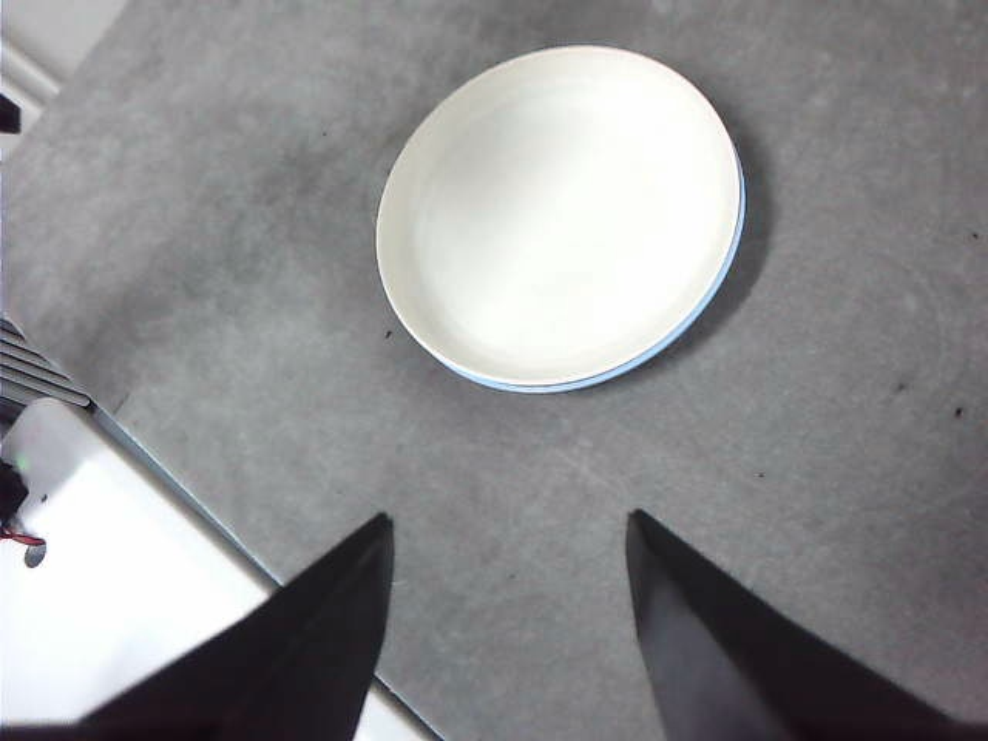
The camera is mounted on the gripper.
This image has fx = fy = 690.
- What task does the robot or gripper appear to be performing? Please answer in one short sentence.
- The gripper appears to be approaching a round, shallow dish on a grey surface, possibly to pick it up or place something in it.
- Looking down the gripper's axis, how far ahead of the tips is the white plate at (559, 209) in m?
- Counting only the direction the gripper points, the white plate at (559, 209) is ahead of the jaw tips by 0.311 metres.
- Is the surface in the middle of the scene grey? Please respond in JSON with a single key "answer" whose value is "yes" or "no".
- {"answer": "yes"}
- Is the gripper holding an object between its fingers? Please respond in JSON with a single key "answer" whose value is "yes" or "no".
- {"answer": "no"}
